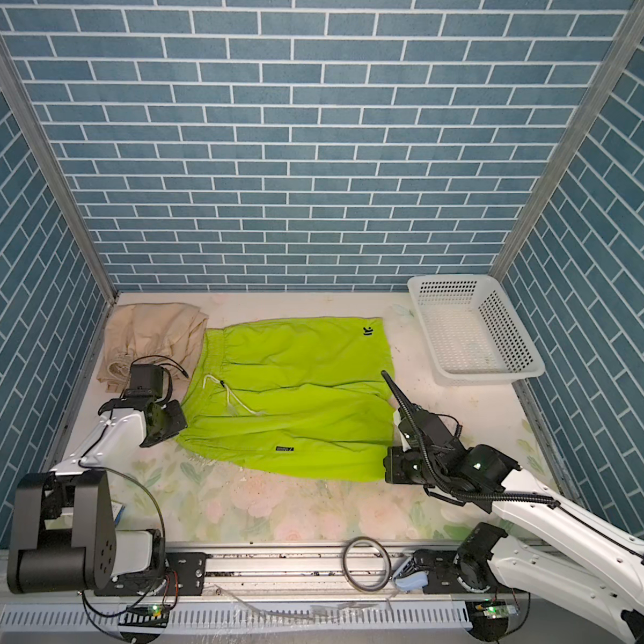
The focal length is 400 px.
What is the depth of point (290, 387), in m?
1.009
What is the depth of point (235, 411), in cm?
95.8
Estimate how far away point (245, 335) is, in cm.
111.9
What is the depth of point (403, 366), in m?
1.067
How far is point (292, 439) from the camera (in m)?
0.889
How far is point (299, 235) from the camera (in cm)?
112.1
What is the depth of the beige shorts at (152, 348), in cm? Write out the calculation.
Physical size ≈ 25.5 cm
Endpoints: (105, 347), (199, 349)
Size in pixels = √((199 - 105)² + (349 - 347)²) = 94 px
Distance from the camera = focal length × physical size / size in pixels = 400 × 25.5 / 94 = 108.5 cm
